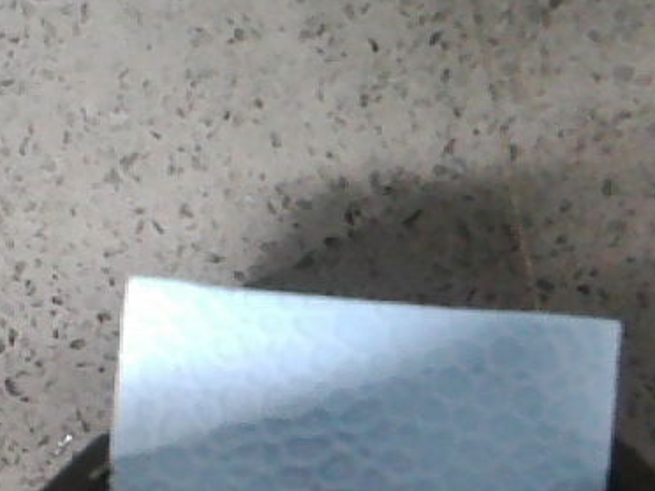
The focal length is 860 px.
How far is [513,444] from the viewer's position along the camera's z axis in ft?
0.327

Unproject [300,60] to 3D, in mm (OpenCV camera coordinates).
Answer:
(-5, -36, 171)

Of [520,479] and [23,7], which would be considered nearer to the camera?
[520,479]

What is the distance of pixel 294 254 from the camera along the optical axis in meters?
0.167

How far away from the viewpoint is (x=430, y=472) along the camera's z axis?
100mm

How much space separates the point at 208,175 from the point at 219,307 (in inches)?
2.78

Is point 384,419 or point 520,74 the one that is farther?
point 520,74

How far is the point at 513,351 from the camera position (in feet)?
0.330

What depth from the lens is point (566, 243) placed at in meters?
0.162

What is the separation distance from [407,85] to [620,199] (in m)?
0.046

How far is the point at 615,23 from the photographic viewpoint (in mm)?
166

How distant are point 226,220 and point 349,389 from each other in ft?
0.245

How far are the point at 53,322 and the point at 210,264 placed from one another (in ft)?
0.108

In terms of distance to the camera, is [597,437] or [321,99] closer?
[597,437]

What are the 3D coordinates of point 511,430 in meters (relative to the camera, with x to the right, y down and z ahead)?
(0.021, 0.021, 0.100)

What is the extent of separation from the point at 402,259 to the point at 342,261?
0.011 m

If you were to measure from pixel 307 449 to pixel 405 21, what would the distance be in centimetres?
9.8

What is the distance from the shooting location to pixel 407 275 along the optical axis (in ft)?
0.540

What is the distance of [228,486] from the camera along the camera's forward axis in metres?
0.102

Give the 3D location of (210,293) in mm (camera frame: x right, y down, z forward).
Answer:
(-14, 6, 105)

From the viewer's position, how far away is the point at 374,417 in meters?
0.101
